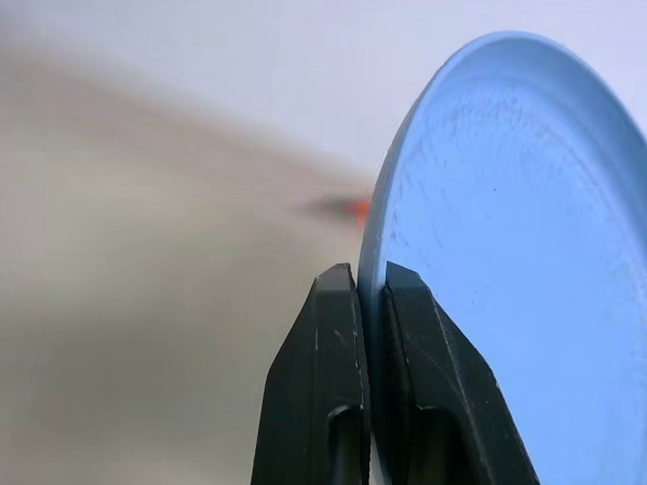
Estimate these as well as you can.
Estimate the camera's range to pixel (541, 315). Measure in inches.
6.0 in
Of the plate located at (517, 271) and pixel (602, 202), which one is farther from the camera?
pixel (602, 202)
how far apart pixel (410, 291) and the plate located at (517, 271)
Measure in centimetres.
8.5 cm
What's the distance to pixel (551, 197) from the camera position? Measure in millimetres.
169 mm
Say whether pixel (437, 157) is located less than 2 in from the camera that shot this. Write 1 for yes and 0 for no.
0
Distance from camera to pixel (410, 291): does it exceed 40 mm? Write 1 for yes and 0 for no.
1
